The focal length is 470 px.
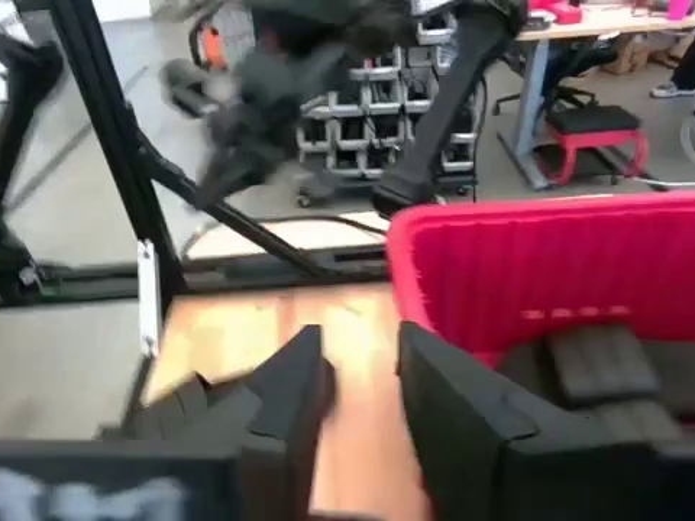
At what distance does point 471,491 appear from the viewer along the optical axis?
69mm

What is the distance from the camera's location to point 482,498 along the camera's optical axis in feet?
0.216

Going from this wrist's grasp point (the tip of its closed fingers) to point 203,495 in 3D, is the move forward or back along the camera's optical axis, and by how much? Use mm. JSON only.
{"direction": "back", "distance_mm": 75}

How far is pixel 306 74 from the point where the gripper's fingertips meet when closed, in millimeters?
317

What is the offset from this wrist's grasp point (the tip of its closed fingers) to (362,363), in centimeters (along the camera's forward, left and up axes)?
(47.6, -1.6, -11.0)

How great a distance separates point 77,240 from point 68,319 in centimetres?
54.1

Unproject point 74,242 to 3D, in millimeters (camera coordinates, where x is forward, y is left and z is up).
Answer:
(2278, 1388, 92)

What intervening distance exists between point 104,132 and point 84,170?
2.796 meters

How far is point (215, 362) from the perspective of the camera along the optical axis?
0.598 meters

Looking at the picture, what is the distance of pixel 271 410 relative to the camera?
0.064 m

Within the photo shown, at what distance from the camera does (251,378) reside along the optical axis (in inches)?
2.94

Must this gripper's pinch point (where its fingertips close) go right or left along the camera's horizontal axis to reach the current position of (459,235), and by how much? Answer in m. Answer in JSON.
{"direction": "right", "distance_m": 0.109}

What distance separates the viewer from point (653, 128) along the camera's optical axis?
3012 mm

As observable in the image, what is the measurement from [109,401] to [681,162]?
304.1 centimetres

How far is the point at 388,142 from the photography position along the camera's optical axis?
233.6 cm

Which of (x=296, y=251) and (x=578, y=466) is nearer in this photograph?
(x=578, y=466)

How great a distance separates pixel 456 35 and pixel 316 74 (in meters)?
0.293

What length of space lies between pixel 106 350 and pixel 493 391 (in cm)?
197.7

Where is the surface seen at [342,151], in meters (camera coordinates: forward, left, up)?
(2.385, 0.030, 0.553)

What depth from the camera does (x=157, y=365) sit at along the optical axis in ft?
1.964

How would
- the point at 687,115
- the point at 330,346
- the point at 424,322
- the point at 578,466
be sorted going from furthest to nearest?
the point at 687,115 > the point at 330,346 > the point at 424,322 > the point at 578,466

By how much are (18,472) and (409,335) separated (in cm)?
7.6

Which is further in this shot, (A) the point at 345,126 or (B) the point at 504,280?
(A) the point at 345,126

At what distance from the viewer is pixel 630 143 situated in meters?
2.735

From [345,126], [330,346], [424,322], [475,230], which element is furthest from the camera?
[345,126]

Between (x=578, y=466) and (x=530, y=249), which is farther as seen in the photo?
(x=530, y=249)

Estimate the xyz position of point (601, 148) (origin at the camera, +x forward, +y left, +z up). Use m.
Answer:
(2.706, -1.407, 0.624)
